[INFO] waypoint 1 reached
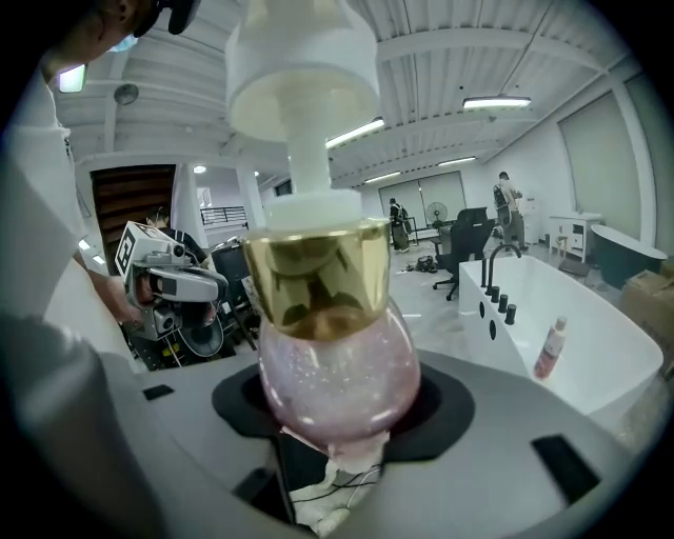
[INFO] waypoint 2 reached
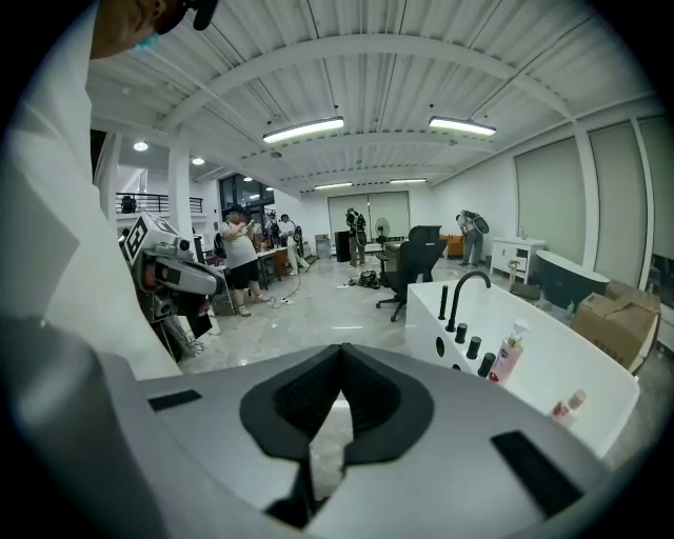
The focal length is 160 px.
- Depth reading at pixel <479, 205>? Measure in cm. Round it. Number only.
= 313
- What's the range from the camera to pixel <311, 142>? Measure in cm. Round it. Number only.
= 246
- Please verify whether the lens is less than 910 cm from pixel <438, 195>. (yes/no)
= yes
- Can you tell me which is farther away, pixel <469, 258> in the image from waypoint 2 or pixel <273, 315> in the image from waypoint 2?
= pixel <469, 258> in the image from waypoint 2
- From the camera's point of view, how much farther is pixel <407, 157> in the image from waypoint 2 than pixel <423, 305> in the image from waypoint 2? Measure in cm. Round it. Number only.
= 239
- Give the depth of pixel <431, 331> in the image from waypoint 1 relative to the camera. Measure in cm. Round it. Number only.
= 136
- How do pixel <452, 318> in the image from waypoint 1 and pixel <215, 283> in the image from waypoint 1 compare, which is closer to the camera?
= pixel <215, 283> in the image from waypoint 1
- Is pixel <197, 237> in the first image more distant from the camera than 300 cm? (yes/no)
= no
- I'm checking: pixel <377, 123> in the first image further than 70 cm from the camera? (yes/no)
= yes
